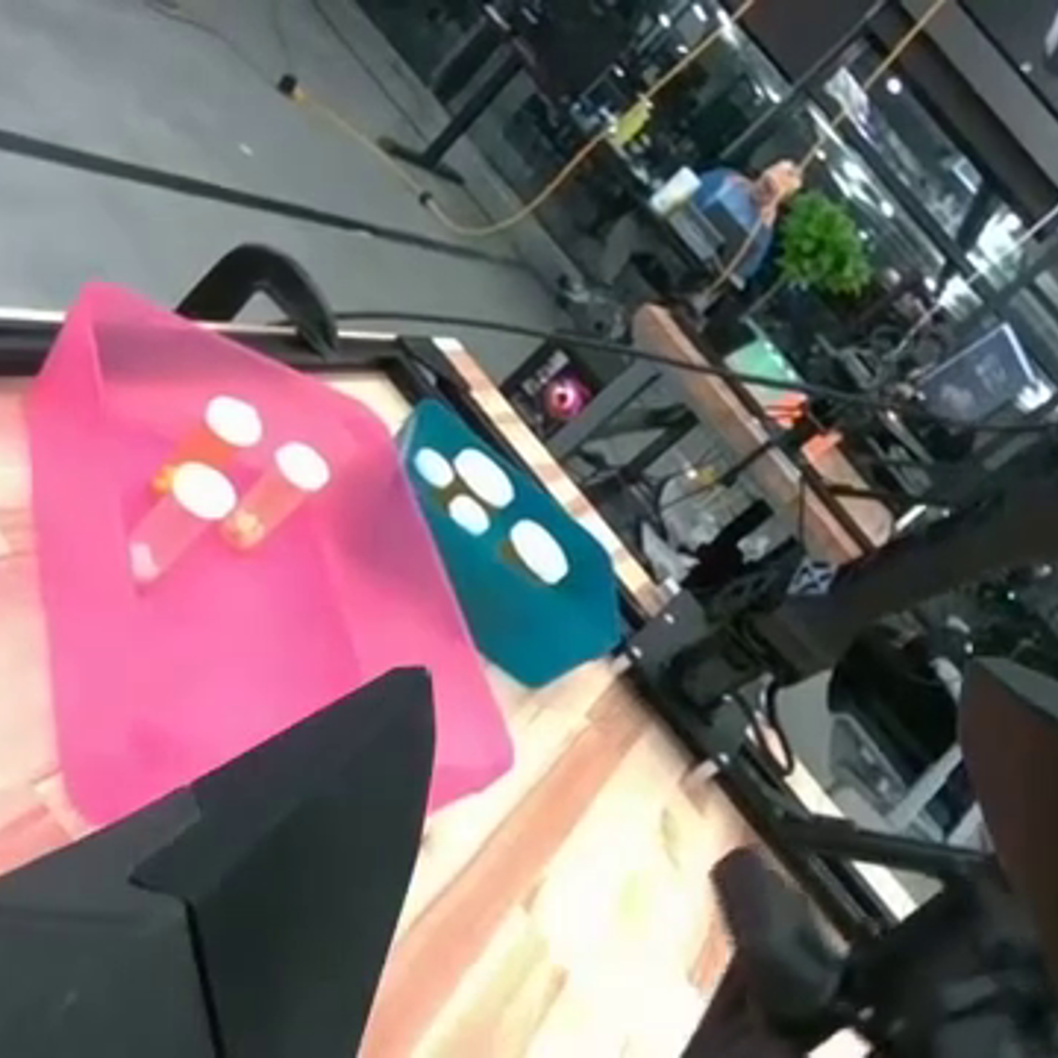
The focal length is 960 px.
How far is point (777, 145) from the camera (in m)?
3.70
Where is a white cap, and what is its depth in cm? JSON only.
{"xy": [233, 421], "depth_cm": 47.3}
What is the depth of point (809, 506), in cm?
189.4
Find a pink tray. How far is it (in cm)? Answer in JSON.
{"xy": [201, 659], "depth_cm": 44.1}
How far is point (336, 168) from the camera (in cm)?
346.0
